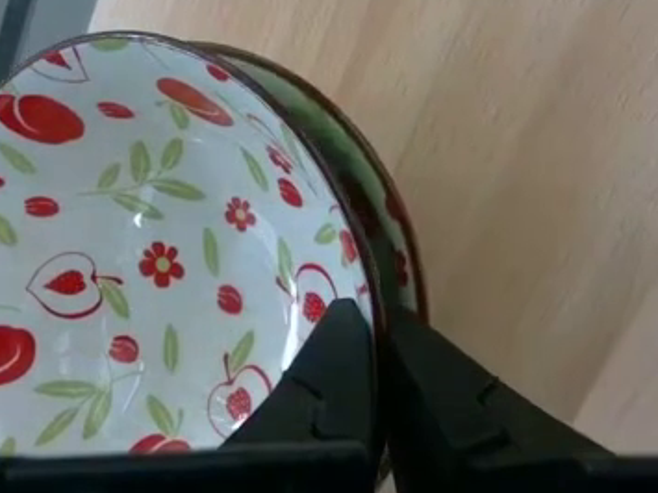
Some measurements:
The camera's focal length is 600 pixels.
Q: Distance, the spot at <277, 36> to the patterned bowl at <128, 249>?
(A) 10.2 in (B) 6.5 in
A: A
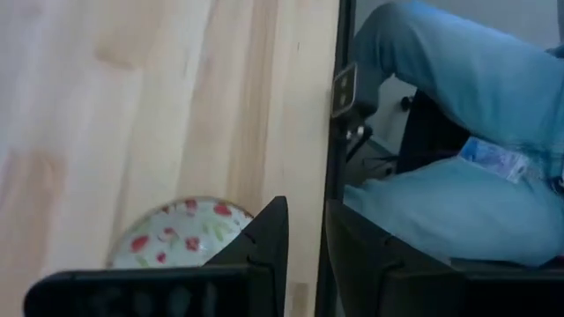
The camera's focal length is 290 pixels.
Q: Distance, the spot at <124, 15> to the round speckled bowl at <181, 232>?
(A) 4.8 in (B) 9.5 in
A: B
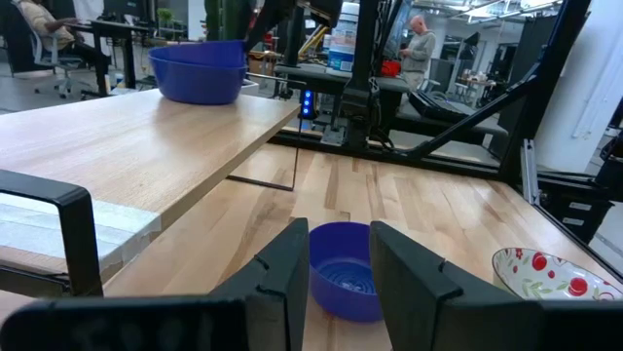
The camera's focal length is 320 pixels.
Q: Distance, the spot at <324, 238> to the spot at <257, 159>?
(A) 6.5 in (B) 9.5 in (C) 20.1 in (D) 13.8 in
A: D
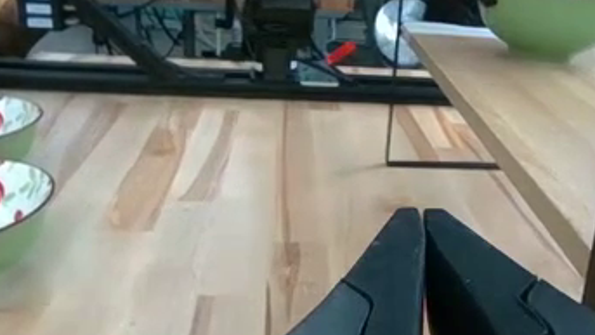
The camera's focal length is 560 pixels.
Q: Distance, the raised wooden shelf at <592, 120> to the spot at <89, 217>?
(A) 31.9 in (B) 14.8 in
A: B
